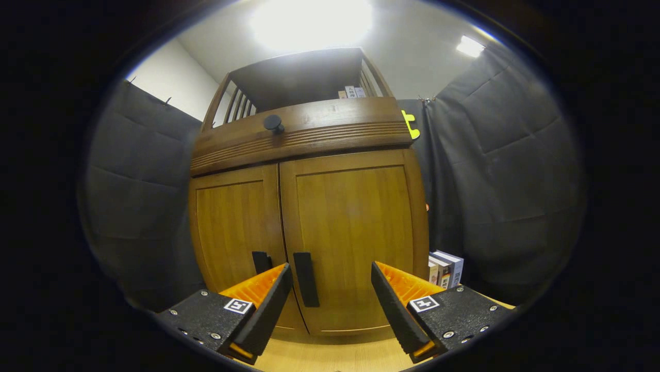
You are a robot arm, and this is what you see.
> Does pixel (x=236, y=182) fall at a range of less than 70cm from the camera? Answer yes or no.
yes
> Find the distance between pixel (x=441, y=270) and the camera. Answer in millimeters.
approx. 364mm
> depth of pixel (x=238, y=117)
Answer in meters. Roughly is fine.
approx. 0.57m
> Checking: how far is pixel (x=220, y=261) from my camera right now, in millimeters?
approx. 292mm
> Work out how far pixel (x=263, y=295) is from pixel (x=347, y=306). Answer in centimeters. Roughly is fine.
approx. 28cm
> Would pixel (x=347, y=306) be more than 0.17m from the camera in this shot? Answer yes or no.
yes
